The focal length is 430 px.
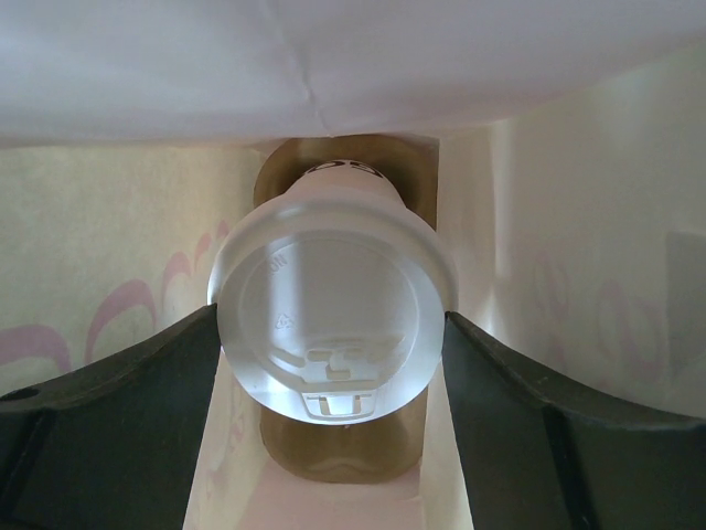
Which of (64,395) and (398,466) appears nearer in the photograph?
(64,395)

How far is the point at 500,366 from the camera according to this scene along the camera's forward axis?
95mm

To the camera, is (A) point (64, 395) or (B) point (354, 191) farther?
(B) point (354, 191)

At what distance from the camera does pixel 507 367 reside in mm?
94

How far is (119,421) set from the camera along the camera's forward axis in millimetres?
80

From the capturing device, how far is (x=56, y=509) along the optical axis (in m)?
0.07

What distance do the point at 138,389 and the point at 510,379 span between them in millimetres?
76

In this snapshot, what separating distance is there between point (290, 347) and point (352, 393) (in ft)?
0.09

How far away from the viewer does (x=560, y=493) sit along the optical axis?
0.07 metres

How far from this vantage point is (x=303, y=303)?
0.14 m

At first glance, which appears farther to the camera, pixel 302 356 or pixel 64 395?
pixel 302 356

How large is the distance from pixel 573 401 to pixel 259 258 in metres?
0.09

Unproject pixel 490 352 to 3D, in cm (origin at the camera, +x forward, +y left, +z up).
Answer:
(10.3, -3.3, -2.0)

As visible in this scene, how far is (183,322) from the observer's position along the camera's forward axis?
0.406 feet

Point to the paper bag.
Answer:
(574, 221)

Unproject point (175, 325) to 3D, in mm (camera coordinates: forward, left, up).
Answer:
(124, 50, -16)

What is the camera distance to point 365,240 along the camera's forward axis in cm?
13.1

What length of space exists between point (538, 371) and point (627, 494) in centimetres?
3.8
